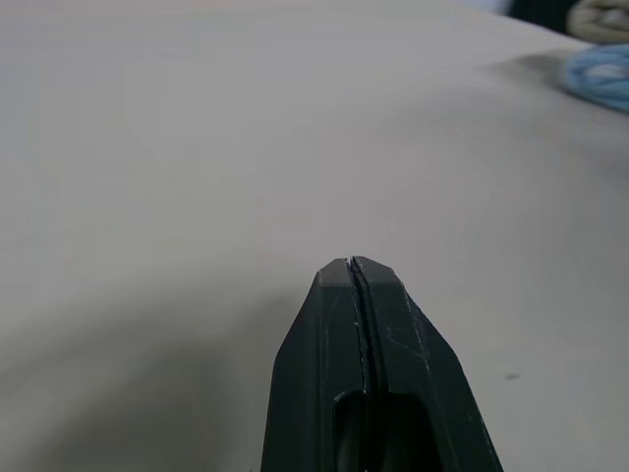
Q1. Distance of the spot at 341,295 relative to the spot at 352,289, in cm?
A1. 0.3 cm

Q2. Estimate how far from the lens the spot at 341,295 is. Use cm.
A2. 7.4 cm

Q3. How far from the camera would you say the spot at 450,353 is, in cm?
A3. 6.5 cm

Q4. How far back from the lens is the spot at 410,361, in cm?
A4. 6.1 cm

